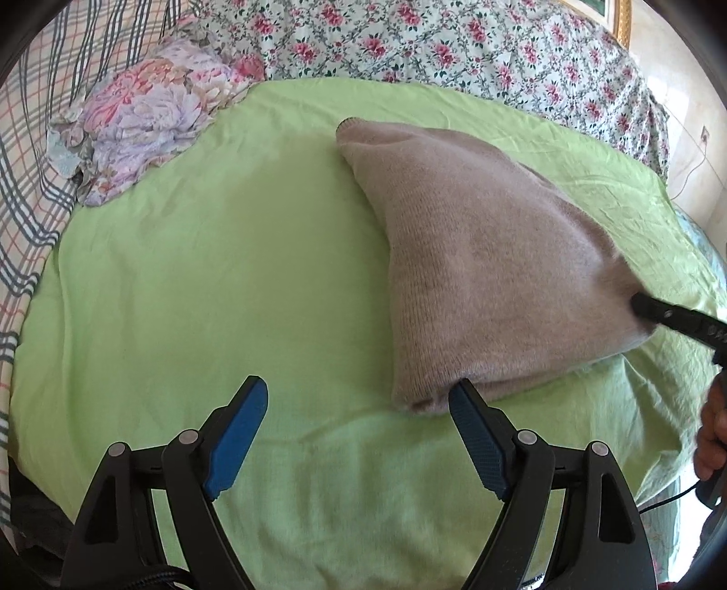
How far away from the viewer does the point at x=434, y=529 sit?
10.1 cm

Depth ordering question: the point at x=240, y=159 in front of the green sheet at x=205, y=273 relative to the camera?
nope

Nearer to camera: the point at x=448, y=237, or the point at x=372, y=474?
the point at x=372, y=474

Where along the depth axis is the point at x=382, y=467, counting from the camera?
11.8 cm

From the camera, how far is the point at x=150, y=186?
26.7 cm

